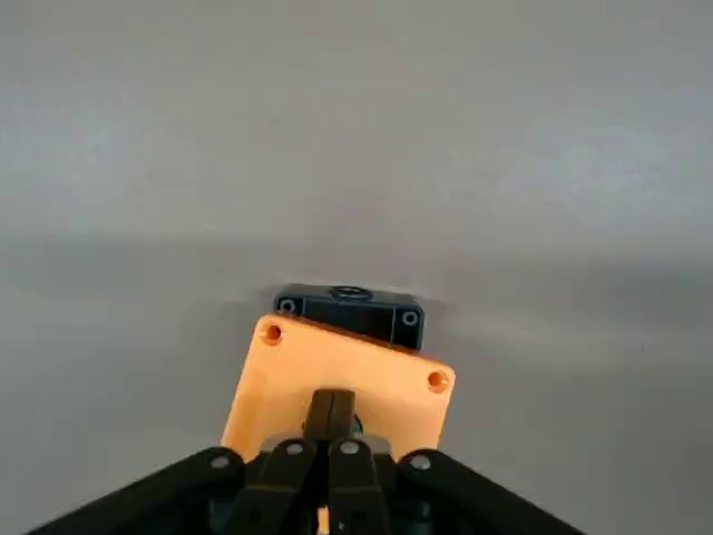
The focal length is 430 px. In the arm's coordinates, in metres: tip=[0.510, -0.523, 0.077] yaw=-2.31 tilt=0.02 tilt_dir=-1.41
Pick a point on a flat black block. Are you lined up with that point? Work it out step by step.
Flat black block: pixel (349, 312)
Going straight down, the gripper lands at: (343, 352)
Gap right in the picture ≈ 0.004 m
Gap up in the picture ≈ 0.028 m
Picture right, in the arm's axes = (cos(yaw), sin(yaw)) = (cos(-2.31), sin(-2.31)) = (-0.674, -0.739)
Picture up, in the arm's axes = (-sin(yaw), cos(yaw)) = (0.739, -0.674)
Move = gap right × picture right + gap up × picture up = 0.004 × (-0.674, -0.739) + 0.028 × (0.739, -0.674) = (0.018, -0.022) m
New position = tip + move = (0.510, -0.523) + (0.018, -0.022) = (0.528, -0.545) m
Distance to move = √(0.018² + (-0.022)²) = 0.028 m
Lined up (within 0.02 m)? 0.028 ≥ 0.02, so no
